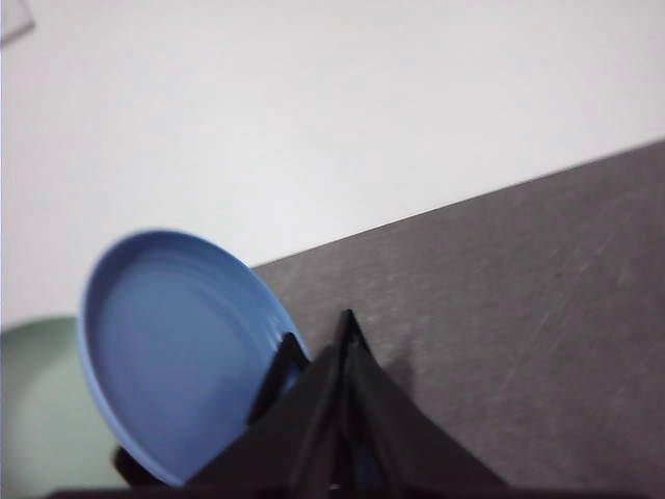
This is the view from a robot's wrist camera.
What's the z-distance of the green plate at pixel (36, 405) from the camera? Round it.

37 cm

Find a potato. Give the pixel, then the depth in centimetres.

I can't answer that: there isn't a potato in the photo.

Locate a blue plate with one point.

(177, 348)

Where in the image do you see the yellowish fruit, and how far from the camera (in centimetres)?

I don't see the yellowish fruit anywhere in the frame.

